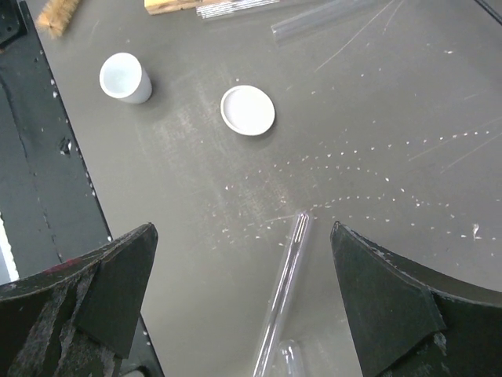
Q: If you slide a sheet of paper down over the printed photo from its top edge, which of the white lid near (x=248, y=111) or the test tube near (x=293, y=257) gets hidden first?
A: the white lid
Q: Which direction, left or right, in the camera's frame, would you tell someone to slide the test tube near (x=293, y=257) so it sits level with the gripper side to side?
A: left
